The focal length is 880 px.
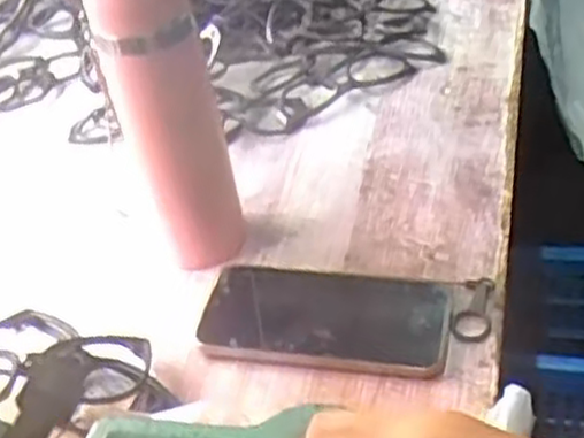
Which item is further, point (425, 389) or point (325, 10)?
point (325, 10)

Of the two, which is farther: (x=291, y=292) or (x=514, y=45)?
(x=514, y=45)

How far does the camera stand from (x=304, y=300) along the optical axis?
1.905 ft

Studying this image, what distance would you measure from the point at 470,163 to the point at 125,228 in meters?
0.27

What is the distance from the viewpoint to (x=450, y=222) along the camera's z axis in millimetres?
638

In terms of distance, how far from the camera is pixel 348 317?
568 mm

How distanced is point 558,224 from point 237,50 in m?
0.55

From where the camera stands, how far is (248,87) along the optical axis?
0.81 meters

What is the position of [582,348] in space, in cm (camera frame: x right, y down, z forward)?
(39.4, 17.6, 118.7)

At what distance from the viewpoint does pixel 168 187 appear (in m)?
0.60

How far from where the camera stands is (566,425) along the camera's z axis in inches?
38.99

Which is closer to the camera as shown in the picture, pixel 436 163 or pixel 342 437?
pixel 342 437

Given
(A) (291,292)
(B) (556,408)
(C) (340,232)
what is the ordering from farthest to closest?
1. (B) (556,408)
2. (C) (340,232)
3. (A) (291,292)

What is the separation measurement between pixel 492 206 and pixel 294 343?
0.19 m

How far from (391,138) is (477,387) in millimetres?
266

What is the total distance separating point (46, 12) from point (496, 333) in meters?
0.63

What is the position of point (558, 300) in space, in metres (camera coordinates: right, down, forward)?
(0.346, 0.106, 1.139)

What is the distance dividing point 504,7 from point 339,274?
406 mm

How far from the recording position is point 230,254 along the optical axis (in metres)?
0.63

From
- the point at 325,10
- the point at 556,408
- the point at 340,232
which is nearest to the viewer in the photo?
the point at 340,232

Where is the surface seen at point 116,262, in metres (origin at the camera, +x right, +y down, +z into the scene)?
(-0.130, 0.032, 0.660)

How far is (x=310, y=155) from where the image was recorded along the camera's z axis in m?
0.72

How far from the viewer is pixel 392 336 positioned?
21.83 inches
